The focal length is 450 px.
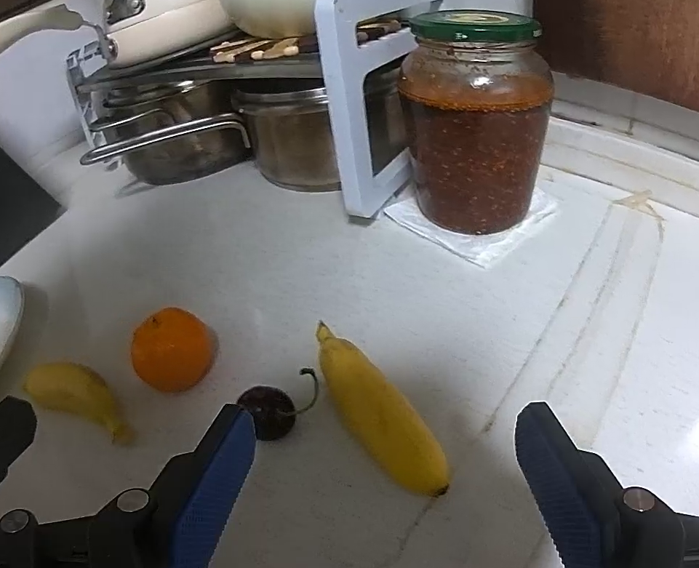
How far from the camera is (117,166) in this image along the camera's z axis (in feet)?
1.721

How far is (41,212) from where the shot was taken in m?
0.422

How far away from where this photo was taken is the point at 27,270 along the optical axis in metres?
0.373

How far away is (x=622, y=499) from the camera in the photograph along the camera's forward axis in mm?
66

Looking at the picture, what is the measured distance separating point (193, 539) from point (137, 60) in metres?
0.436

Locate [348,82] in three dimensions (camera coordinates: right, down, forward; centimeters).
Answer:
(-0.2, -12.1, 25.1)

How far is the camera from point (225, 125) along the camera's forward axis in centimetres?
37.8

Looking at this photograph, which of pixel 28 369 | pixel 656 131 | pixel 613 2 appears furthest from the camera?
pixel 656 131

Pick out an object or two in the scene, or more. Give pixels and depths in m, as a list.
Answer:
- dark cherry (273, 412): 0.199 m
- straighter banana (382, 419): 0.182 m

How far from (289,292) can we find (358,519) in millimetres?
156

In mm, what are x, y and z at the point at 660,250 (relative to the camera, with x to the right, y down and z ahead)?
(227, -25, 271)

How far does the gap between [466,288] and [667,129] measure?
0.233 meters

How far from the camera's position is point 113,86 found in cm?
38.5

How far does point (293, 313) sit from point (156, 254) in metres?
0.153

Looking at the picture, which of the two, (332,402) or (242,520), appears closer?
(242,520)

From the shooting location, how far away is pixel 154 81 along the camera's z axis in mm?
352

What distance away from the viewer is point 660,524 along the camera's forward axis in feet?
0.188

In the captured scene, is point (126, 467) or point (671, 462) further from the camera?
point (126, 467)
